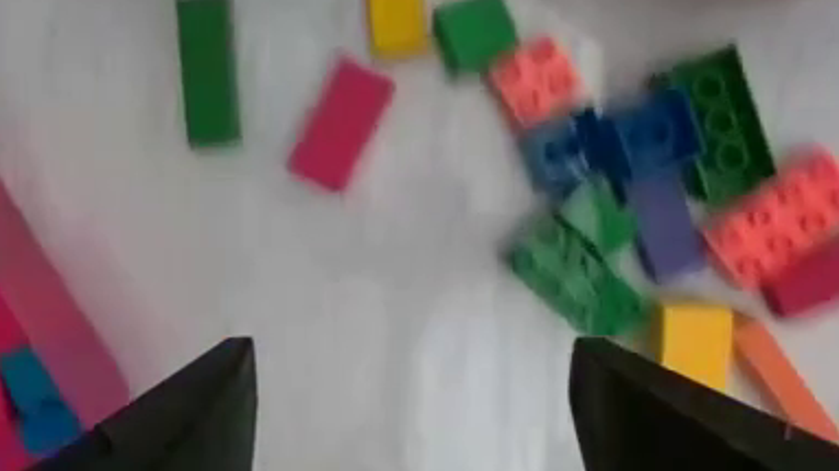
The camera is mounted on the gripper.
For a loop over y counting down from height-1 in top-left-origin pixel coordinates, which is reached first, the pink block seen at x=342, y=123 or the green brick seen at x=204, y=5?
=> the pink block
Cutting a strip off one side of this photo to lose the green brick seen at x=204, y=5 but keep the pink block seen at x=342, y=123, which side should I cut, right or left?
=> left
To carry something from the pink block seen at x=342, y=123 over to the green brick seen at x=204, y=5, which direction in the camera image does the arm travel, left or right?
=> left
